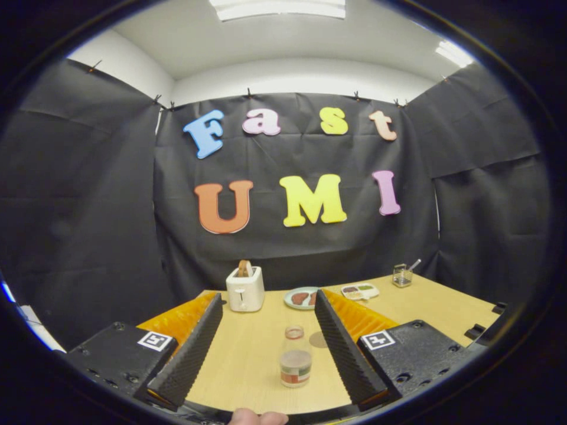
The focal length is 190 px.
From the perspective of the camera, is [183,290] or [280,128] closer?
[183,290]

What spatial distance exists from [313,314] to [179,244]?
784 mm

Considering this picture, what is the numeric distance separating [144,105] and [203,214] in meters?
0.945

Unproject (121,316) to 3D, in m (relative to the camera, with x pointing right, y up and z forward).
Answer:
(-0.749, -0.557, 0.530)

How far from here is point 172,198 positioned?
3.073ft

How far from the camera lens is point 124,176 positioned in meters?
0.718

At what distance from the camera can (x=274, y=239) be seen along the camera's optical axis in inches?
38.10

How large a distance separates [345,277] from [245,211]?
26.64 inches

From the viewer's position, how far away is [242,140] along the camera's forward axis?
3.464 ft

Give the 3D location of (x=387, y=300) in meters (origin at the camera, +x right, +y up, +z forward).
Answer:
(0.431, -0.401, 0.627)

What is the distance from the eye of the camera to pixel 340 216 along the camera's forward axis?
1.010m

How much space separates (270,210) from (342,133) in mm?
741

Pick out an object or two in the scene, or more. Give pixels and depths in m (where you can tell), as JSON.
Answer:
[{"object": "small white tray", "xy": [360, 291], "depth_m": 0.743}, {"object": "pale wood-grain table", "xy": [244, 366]}, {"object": "small clear plastic bottle", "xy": [296, 358]}, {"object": "clear glass cup", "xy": [402, 275]}, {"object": "white boxy toaster", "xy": [245, 288], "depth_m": 0.642}, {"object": "flat round tan coaster", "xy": [318, 340], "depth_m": 0.440}]

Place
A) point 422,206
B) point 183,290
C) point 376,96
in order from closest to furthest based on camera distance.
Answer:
1. point 183,290
2. point 422,206
3. point 376,96

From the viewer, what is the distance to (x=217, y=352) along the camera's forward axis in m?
0.375

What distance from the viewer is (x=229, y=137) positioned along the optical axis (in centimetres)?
105.6

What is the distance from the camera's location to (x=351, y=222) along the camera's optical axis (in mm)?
1005

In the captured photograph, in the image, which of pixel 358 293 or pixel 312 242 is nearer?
pixel 358 293
